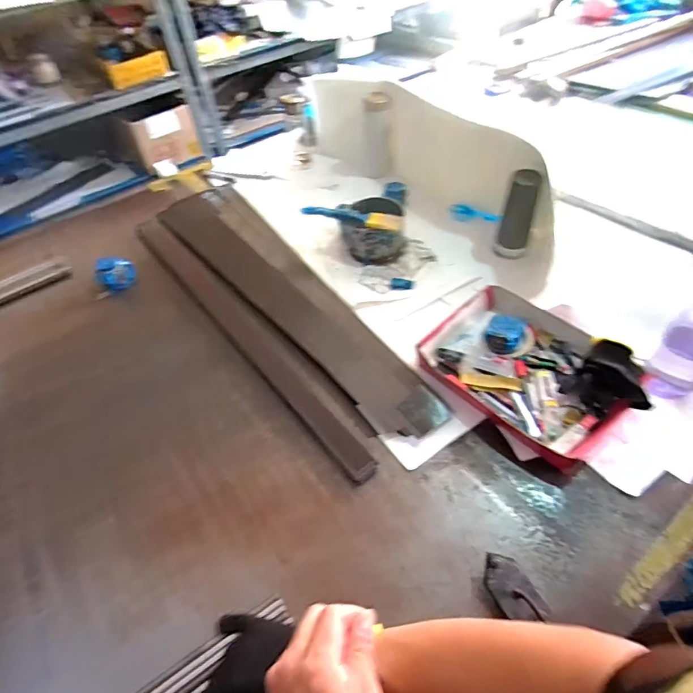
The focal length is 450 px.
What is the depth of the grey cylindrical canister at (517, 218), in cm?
96.3
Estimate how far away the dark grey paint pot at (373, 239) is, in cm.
103.9
